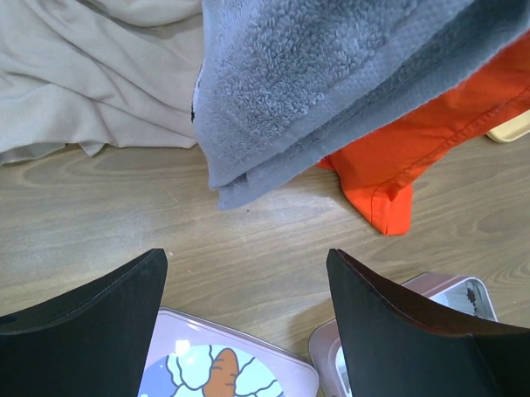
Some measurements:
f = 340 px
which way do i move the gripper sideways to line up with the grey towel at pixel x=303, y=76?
Right.
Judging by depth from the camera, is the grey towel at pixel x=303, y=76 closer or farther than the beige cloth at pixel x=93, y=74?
Closer.
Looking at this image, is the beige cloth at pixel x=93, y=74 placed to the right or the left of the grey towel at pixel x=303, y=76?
Left.
